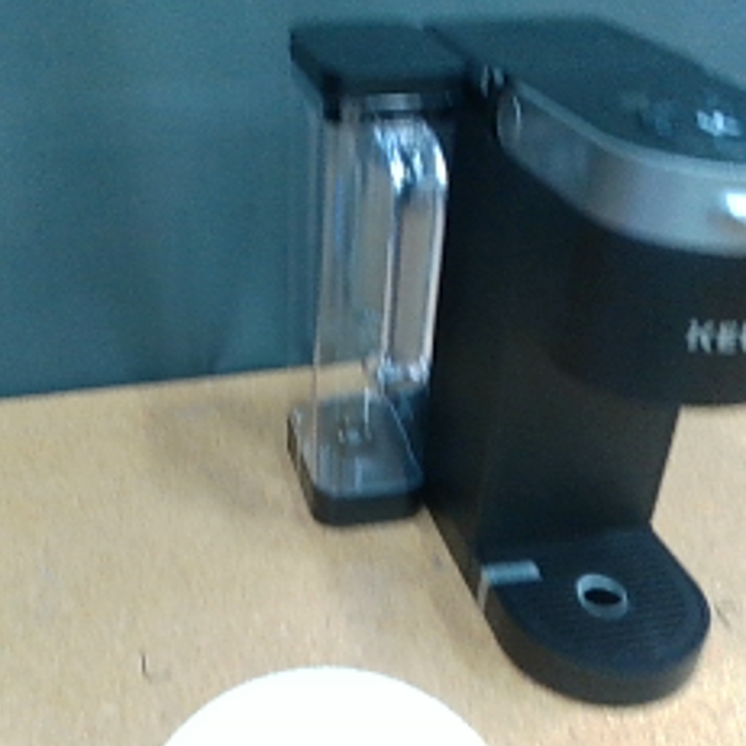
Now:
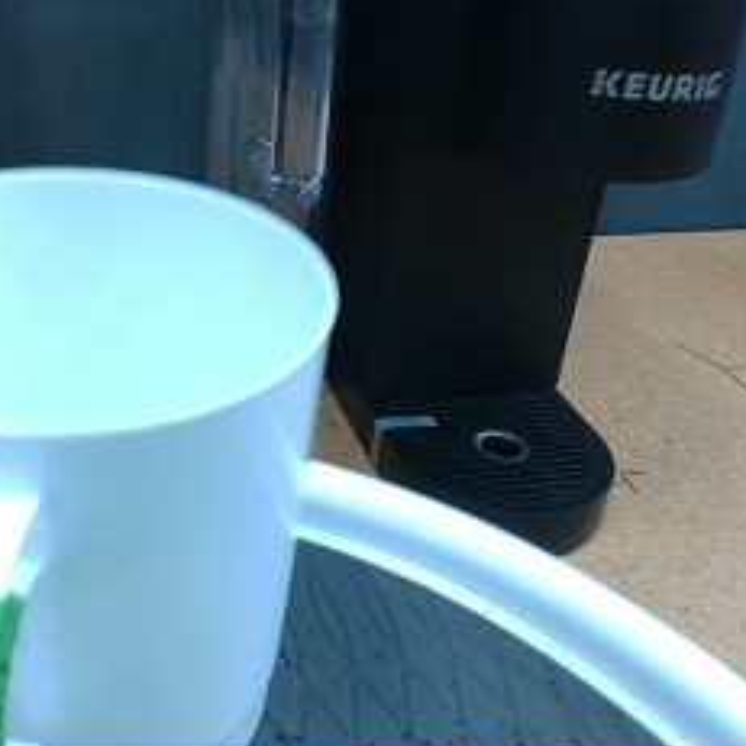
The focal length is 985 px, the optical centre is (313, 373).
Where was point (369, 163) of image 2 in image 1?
[472, 339]
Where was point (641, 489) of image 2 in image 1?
[733, 622]
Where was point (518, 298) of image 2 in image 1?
[613, 452]
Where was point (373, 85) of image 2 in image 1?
[474, 273]
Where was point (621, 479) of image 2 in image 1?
[715, 616]
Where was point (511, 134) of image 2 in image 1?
[609, 363]
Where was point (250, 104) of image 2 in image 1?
[362, 294]
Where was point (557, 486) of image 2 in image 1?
[656, 637]
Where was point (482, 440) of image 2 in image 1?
[584, 591]
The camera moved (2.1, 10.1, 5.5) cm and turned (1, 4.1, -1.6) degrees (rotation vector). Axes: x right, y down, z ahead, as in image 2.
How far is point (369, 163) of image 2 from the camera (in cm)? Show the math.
In image 1: (472, 339)
Lens distortion: small
With the camera's turn undone = (472, 339) rotated by (-1, -4.1, 1.6) degrees = (401, 360)
Parallax in y = 360 - 163 = 197 px
Pixels from centre = 360 - 373 = -13 px
Depth = (focal length * move down - pixels from centre * move ahead) / parallax = (985 * 10.1 - (-13) * 5.5) / 197 = (9948.5 - (-71.5)) / 197 = 10020 / 197 = 50.9 cm
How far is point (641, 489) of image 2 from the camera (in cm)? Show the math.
In image 1: (733, 622)
Lens distortion: small
With the camera's turn undone = (733, 622) rotated by (-1, -4.1, 1.6) degrees = (647, 644)
Parallax in y = 644 - 489 = 155 px
Pixels from centre = 644 - 373 = 271 px
Depth = (focal length * move down - pixels from centre * move ahead) / parallax = (985 * 10.1 - 271 * 5.5) / 155 = (9948.5 - 1490.5) / 155 = 8458 / 155 = 54.6 cm
